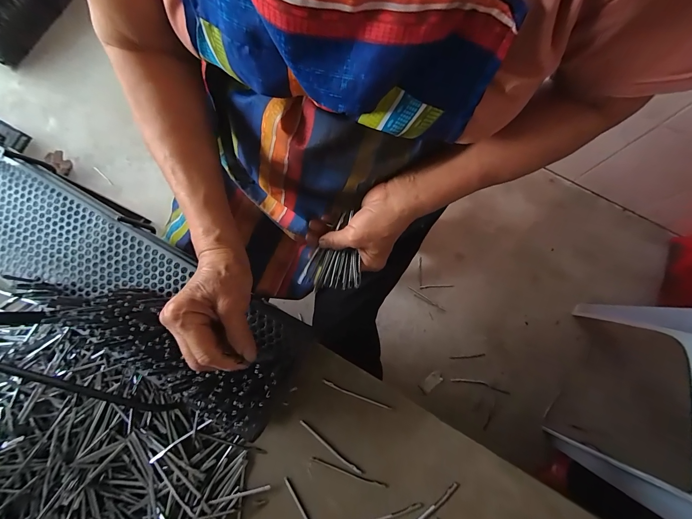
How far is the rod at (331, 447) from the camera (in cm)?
42.5
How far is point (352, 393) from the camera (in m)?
0.436
